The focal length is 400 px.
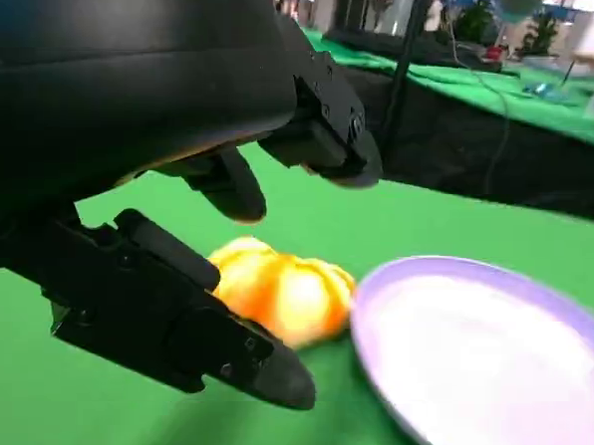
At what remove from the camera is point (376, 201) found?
465 mm

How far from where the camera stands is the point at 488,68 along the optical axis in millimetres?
1067

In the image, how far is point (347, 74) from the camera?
806mm

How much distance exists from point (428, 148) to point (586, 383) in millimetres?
656

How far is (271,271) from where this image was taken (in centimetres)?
23.8

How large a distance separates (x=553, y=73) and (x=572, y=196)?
0.642 m

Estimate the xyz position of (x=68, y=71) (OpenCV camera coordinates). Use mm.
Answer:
(-32, -21, 55)

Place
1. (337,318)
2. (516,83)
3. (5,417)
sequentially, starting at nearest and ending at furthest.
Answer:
(5,417)
(337,318)
(516,83)

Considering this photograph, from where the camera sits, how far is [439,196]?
1.642 feet

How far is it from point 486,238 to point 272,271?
0.922 feet

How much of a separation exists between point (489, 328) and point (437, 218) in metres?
0.179

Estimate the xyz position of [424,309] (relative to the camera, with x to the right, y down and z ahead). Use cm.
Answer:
(9.6, 6.6, 29.4)

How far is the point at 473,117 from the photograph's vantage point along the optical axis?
785mm

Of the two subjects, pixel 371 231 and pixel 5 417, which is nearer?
pixel 5 417

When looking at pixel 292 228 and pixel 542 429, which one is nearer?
pixel 542 429

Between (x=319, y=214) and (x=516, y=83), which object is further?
(x=516, y=83)

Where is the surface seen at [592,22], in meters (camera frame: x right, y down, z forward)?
(1.266, -0.863, 1.652)

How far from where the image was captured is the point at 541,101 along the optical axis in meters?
0.795

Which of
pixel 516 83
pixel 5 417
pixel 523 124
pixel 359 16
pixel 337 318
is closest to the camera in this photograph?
pixel 5 417

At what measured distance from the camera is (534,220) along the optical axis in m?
0.473

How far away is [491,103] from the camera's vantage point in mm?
760

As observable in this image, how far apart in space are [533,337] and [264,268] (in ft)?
0.671

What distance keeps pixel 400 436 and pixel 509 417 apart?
6.9 centimetres
